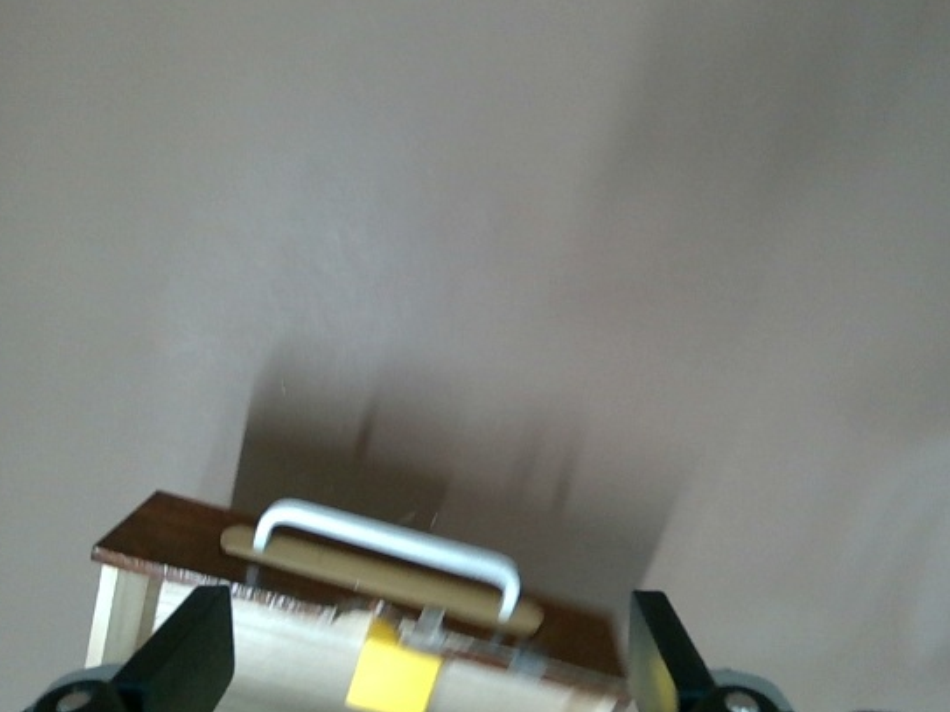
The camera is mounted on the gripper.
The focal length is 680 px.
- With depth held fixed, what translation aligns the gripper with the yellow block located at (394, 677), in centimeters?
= left 4.1; down 16.2
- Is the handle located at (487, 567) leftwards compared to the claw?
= No.
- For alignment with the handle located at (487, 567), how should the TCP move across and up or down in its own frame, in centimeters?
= right 1.6; down 9.1
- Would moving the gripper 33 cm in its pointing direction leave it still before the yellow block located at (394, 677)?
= No.
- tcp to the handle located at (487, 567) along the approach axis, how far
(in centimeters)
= 23.2
